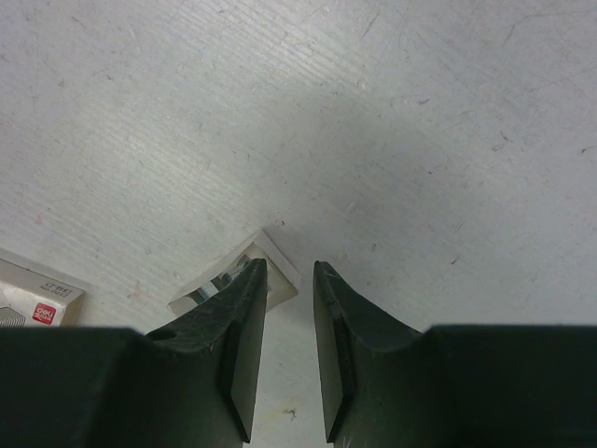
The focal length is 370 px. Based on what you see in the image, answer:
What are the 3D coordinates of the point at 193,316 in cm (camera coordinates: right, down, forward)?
(-2.4, 2.2, 8.6)

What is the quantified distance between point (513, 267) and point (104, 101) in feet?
0.631

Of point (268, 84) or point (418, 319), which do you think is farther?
point (418, 319)

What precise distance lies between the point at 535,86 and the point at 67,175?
198 mm

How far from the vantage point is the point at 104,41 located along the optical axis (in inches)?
5.60

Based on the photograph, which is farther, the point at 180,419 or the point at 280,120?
the point at 280,120

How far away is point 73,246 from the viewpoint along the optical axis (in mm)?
168

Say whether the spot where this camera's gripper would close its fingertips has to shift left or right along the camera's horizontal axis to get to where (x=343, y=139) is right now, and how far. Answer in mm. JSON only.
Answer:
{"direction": "right", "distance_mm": 22}

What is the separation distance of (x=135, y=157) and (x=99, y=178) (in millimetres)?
20

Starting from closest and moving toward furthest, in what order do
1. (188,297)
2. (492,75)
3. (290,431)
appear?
1. (492,75)
2. (188,297)
3. (290,431)

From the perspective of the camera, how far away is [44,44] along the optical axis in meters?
0.143

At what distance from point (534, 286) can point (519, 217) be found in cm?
3.6

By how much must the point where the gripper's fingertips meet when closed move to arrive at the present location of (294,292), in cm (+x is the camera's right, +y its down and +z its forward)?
(0.2, 1.3, 1.7)

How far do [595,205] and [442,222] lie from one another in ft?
0.217

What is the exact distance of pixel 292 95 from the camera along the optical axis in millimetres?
147

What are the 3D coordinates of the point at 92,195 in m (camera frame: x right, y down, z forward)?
(-0.090, -0.012, 0.161)

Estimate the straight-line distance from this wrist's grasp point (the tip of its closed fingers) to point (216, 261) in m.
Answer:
0.039

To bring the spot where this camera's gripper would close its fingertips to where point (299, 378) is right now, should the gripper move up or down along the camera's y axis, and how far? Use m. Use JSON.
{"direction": "down", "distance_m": 0.061}

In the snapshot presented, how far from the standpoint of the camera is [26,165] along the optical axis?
0.516ft

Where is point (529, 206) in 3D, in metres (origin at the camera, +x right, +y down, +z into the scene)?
(0.101, -0.007, 0.158)

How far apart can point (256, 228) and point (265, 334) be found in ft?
0.180

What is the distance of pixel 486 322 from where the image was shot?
0.575 feet

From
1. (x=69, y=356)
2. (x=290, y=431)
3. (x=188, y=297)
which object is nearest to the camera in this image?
(x=69, y=356)

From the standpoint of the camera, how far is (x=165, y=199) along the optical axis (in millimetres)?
161

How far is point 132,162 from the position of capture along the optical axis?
0.156 meters

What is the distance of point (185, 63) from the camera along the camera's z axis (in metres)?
0.144

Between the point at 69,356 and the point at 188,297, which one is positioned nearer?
the point at 69,356
